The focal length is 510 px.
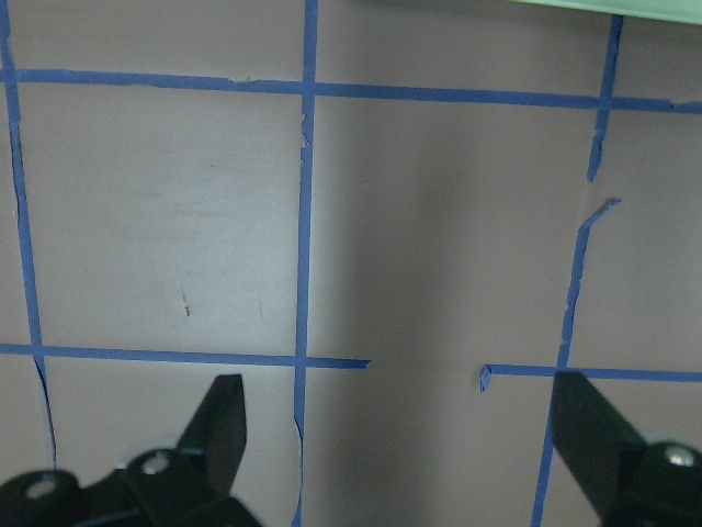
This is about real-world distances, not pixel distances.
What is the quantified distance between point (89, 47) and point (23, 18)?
0.175 ft

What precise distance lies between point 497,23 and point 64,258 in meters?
0.406

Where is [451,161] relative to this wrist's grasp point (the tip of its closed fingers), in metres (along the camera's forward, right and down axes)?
(0.265, 0.064, -0.121)

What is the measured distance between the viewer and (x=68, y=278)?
0.444 m

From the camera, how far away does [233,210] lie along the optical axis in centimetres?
43.1

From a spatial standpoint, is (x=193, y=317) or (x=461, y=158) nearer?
(x=461, y=158)

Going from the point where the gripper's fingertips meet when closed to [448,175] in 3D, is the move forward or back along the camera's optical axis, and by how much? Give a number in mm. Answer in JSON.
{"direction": "forward", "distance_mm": 267}

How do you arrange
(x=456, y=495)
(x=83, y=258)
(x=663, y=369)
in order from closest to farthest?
(x=83, y=258) → (x=663, y=369) → (x=456, y=495)

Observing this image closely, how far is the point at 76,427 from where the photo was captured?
483mm

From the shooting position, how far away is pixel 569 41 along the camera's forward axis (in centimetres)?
40.1

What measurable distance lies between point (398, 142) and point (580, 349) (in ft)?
0.820

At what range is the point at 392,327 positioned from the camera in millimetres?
460

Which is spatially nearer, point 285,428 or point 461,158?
point 461,158

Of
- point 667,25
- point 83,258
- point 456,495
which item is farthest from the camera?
point 456,495

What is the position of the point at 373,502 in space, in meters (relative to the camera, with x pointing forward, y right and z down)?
(0.506, 0.013, 0.237)

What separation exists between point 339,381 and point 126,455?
0.719ft

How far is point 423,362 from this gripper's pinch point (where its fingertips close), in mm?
318

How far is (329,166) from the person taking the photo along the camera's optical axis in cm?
42.4

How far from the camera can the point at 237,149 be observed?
41.9 centimetres

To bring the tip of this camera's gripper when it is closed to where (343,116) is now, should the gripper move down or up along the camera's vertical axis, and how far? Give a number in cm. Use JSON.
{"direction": "up", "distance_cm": 15.5}

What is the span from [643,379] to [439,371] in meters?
0.190

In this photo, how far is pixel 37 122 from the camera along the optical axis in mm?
412

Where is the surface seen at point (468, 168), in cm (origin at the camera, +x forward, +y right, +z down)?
(42.5, 9.0, -7.7)

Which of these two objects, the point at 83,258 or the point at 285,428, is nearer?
the point at 83,258

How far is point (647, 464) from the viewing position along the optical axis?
99 mm

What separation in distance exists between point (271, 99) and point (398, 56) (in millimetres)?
106

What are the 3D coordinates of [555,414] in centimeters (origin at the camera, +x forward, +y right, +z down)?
(14.3, 5.4, 4.2)
